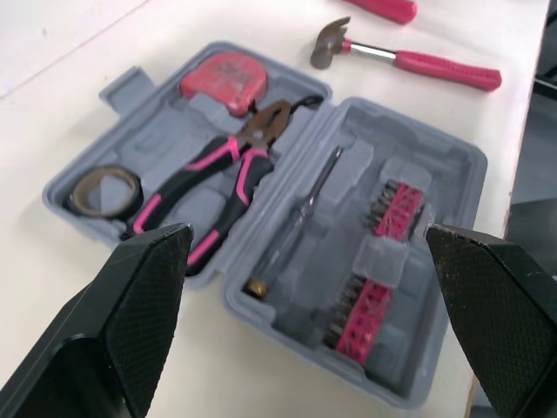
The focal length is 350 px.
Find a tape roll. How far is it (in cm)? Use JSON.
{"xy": [78, 200], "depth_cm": 21.6}
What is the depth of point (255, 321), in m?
0.18
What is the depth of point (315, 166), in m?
0.24
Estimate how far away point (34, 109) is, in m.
0.26
